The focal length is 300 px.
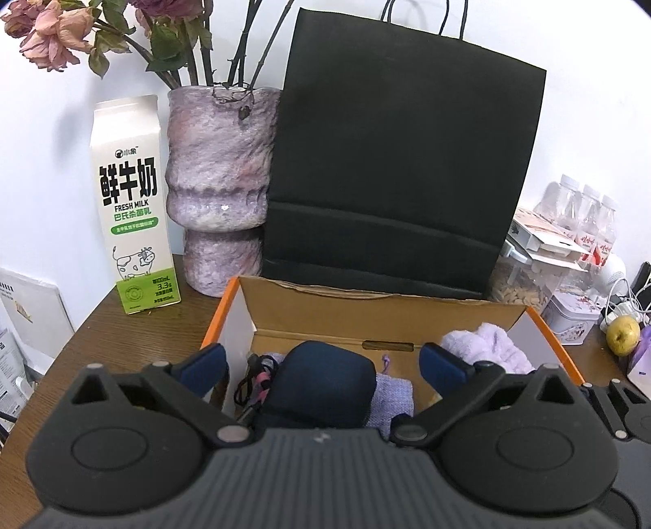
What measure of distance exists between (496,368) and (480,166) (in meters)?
0.23

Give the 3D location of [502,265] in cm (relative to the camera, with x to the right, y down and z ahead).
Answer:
(21.1, -0.7, 31.3)

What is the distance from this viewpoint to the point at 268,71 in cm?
31.6

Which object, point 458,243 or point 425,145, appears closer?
point 425,145

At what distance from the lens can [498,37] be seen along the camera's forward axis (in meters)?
0.26

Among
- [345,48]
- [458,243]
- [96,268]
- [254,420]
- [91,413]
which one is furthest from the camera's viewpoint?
[96,268]

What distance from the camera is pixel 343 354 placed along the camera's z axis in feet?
0.74

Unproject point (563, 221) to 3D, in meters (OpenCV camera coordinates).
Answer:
(0.378, -0.077, 0.363)

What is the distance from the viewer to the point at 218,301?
1.141 ft

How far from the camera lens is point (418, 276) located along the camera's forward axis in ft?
1.06

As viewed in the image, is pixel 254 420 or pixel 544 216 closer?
pixel 254 420

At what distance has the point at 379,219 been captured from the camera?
29.9 centimetres

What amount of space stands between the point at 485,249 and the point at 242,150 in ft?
0.87

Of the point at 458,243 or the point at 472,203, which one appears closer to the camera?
the point at 472,203

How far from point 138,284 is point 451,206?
34.0cm

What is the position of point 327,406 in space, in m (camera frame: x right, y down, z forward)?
(0.003, 0.091, 0.190)

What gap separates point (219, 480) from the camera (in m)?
0.04

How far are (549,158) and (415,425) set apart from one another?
474 millimetres

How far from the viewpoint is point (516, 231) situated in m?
0.31

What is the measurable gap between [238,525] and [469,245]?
1.039 ft

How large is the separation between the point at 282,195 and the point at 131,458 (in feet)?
0.89

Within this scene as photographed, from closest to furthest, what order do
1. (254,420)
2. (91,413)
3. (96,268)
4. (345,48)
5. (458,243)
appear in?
(91,413), (254,420), (345,48), (458,243), (96,268)

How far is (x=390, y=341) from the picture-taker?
31.8 cm
